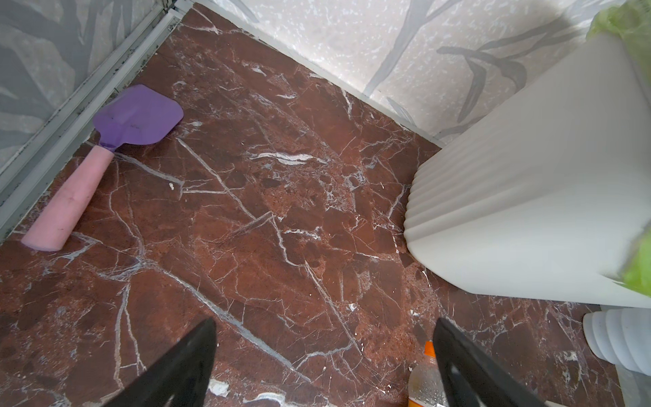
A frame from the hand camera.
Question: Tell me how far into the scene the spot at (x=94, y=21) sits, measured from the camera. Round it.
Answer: 31 centimeters

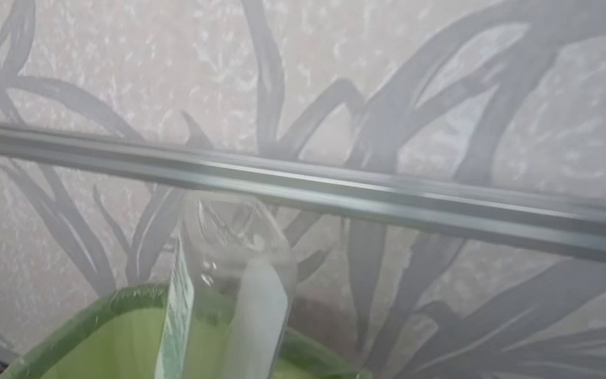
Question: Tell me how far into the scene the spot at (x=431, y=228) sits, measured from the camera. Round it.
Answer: 40 centimeters

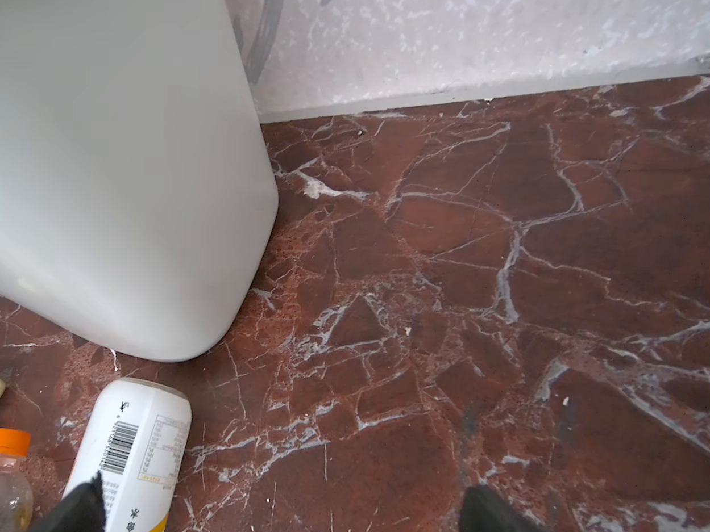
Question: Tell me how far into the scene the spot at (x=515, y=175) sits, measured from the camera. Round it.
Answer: 37 centimeters

